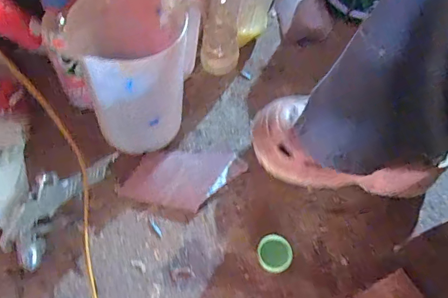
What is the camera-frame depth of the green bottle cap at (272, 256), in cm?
51.3
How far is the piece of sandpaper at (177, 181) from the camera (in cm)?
55.4
